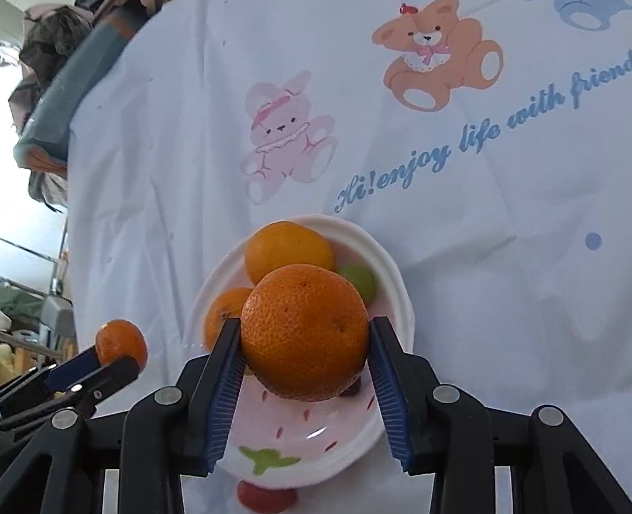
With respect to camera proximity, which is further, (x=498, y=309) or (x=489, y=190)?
(x=489, y=190)

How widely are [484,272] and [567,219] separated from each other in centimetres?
5.9

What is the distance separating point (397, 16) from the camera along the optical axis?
0.289 metres

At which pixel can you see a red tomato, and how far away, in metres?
(265, 499), 0.198 metres

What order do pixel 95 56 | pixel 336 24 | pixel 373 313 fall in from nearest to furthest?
pixel 373 313, pixel 336 24, pixel 95 56

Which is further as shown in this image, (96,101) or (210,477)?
(96,101)

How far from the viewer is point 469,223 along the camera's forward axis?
20.4 centimetres

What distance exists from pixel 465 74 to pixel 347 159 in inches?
4.60

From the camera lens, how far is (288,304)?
0.105 metres

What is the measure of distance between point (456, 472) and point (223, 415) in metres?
0.055

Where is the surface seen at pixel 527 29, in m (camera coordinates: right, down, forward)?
(0.169, -0.175, 0.205)

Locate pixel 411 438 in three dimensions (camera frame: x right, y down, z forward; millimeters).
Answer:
(21, 39, 69)

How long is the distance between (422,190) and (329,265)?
80 millimetres

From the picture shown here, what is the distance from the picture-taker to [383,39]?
0.953 feet

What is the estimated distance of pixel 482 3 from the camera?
0.235 meters

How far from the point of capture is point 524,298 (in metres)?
0.172

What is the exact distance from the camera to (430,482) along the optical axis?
161mm

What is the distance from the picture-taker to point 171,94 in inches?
18.70
